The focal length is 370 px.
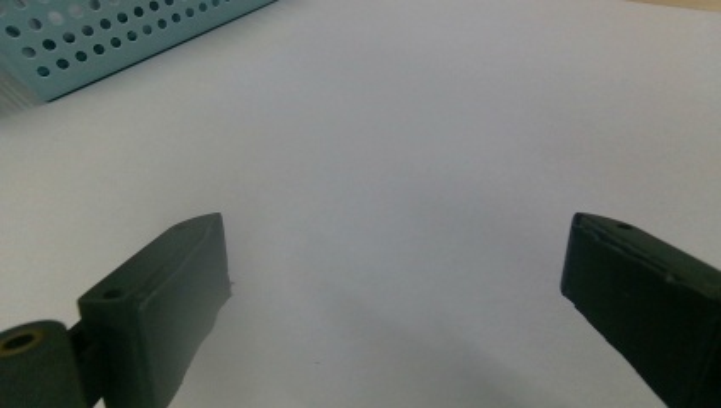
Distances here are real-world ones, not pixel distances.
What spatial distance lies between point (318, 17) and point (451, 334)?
0.34 metres

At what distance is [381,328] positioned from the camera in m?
0.14

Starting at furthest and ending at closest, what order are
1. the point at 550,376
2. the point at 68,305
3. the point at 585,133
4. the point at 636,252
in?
the point at 585,133
the point at 68,305
the point at 550,376
the point at 636,252

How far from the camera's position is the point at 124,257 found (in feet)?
0.59

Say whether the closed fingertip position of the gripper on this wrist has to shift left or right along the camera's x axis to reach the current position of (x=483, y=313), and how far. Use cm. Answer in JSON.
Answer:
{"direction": "right", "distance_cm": 3.9}

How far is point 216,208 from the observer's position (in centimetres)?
19.8

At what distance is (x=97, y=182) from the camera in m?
0.22

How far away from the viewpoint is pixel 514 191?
0.605ft

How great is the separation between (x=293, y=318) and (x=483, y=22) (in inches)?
11.87

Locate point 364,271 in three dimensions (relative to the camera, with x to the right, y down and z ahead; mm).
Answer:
(2, 29, 161)

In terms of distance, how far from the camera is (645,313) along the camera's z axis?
0.226 feet

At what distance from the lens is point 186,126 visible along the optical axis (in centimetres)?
25.6

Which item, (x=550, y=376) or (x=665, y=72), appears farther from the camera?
(x=665, y=72)

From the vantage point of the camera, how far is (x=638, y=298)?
2.76 inches

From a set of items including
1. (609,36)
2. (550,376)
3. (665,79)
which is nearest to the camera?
(550,376)

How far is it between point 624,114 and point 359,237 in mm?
176

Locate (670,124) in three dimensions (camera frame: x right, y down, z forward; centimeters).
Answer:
(17.5, -4.4, 20.7)

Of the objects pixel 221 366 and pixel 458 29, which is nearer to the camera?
pixel 221 366

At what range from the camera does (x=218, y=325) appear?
0.15 metres

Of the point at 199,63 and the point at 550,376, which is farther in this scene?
the point at 199,63

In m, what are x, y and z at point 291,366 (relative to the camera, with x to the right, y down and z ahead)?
(-0.025, 0.060, 0.137)

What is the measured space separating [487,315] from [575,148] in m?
0.12

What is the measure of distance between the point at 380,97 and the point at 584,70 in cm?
14.3

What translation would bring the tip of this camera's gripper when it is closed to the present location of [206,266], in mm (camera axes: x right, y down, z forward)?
(-41, 6, -35)

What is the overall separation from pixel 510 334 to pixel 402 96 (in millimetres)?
173

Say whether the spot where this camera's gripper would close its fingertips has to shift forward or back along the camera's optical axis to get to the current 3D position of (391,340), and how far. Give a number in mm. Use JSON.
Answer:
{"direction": "forward", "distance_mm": 27}

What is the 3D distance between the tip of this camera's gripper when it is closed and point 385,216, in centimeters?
6.9
